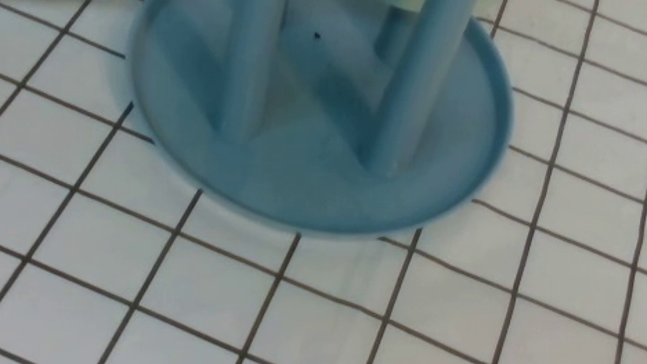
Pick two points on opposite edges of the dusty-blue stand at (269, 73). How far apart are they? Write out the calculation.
Physical size ~ 18.8 cm
Edges: (129, 60), (511, 96)
Apparent size = sqrt((511 - 129)**2 + (96 - 60)**2) = 384 px
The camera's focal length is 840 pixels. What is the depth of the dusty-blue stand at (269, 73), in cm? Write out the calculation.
Distance from the camera = focal length * physical size / apparent size = 840 * 18.8 / 384 = 41.1 cm
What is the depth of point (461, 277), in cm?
37.0
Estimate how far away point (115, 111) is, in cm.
38.9
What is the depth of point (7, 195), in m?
0.358
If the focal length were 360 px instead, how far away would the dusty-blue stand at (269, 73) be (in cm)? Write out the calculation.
Distance from the camera = focal length * physical size / apparent size = 360 * 18.8 / 384 = 17.6 cm
